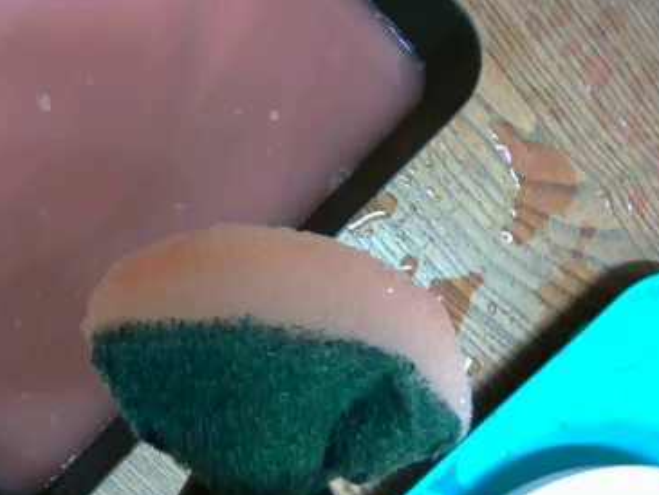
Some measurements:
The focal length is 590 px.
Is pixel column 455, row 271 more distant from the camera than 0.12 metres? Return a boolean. true
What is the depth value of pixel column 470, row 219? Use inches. about 11 inches
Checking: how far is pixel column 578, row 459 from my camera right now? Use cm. about 30 centimetres
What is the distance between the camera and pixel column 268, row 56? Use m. about 0.24 metres
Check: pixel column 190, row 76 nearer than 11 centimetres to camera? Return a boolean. false
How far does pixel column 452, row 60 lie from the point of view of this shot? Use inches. about 10 inches
